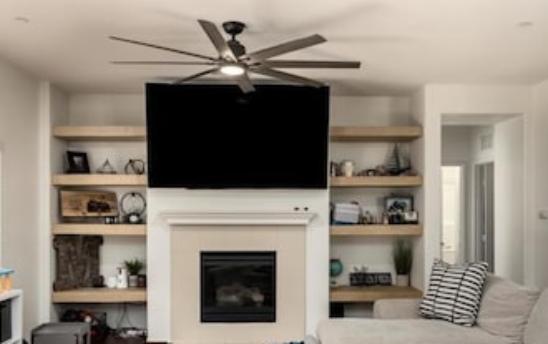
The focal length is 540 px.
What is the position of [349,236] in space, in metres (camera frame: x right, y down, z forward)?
(0.85, 0.74, 6.03)

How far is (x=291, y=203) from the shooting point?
18.2 ft

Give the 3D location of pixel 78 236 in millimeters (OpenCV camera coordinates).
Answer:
(-2060, 695, 5667)

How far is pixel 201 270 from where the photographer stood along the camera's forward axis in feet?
18.0

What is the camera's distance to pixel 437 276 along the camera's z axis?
4317 mm

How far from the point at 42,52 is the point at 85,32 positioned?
28.4 inches

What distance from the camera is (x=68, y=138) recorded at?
228 inches

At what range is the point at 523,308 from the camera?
355cm

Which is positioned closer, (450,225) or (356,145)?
(356,145)

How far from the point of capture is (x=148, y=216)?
5.45 m

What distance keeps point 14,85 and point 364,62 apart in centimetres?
311

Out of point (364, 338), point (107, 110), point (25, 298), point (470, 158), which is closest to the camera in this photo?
point (364, 338)

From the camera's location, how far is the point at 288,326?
5.43 m

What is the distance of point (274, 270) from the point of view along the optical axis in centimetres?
550

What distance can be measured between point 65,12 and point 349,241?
3.72m

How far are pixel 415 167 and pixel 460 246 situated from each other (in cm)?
260

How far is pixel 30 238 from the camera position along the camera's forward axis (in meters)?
5.15

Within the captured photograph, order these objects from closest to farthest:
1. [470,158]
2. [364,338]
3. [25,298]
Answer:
[364,338] → [25,298] → [470,158]

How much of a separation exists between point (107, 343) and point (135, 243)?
44.2 inches

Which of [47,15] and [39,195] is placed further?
[39,195]

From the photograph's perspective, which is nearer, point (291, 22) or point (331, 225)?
point (291, 22)

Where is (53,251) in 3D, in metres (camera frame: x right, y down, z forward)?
(-2.23, 0.82, 5.42)

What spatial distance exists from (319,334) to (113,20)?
8.80 ft
